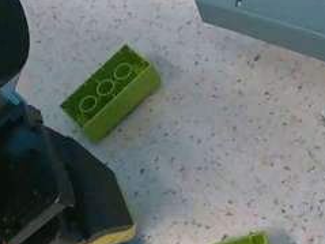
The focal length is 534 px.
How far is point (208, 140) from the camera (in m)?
0.33
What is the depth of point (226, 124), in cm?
33.4
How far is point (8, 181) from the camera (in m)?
0.23
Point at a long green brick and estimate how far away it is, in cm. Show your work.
Position in the image: (110, 92)
Edge pixels: (77, 124), (146, 60)
Apparent size = √((146 − 77)² + (124 − 60)²) = 94 px
True size ≈ 6.4 cm
Depth = focal length × true size / apparent size = 534 × 6.4 / 94 = 36.4 cm
